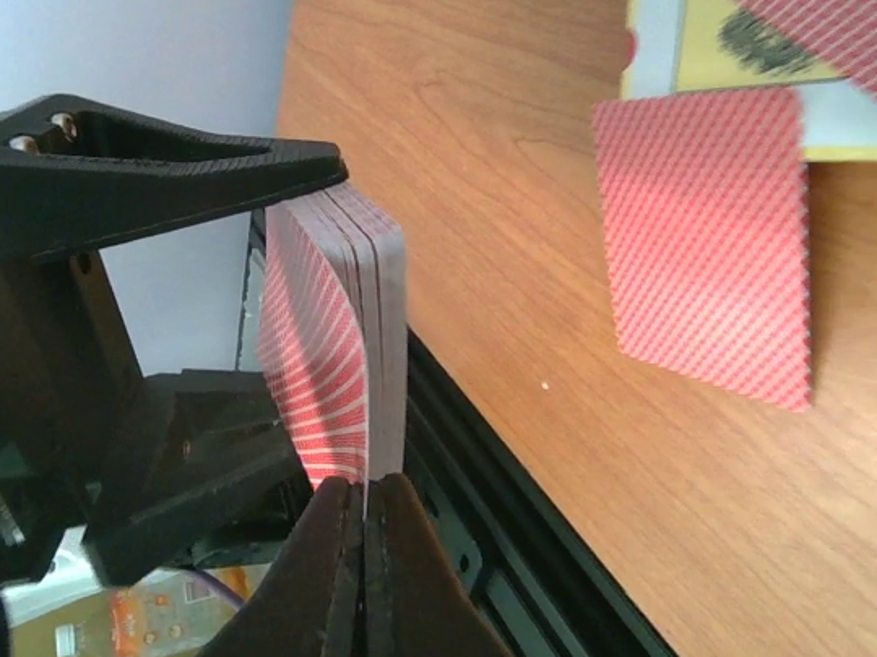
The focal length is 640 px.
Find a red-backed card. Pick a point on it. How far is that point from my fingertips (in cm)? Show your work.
Where the fingertips would meet: pixel (369, 509), depth ≈ 9.5 cm
Red-backed card: pixel (704, 171), depth ≈ 17.2 cm
Ahead = object depth - fingertip depth = 17.2 - 9.5 = 7.7 cm
Right of the fingertips ≈ 9.2 cm
Down from the fingertips ≈ -6.5 cm
Total distance = √(ahead² + right² + down²) = √(7.7² + 9.2² + (-6.5)²) = 13.6 cm
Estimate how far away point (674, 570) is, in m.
0.212
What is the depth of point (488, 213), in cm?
28.6
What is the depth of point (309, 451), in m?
0.141
